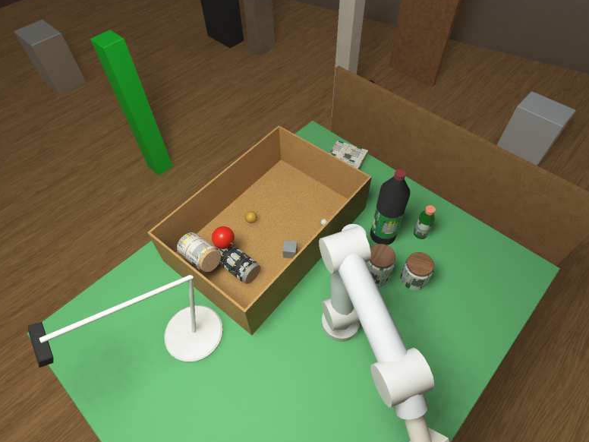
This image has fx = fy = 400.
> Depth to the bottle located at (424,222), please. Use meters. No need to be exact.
The depth is 1.3 meters.
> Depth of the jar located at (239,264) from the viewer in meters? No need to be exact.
Somewhere near 1.2 meters.
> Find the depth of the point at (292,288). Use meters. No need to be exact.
About 1.3 meters.
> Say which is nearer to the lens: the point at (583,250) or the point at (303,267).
Pretty sure it's the point at (303,267).
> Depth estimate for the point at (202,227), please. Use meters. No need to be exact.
It's roughly 1.4 meters from the lens.
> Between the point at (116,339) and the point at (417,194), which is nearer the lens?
Pretty sure it's the point at (116,339).
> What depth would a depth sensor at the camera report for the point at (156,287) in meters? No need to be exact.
Roughly 1.3 meters from the viewpoint.
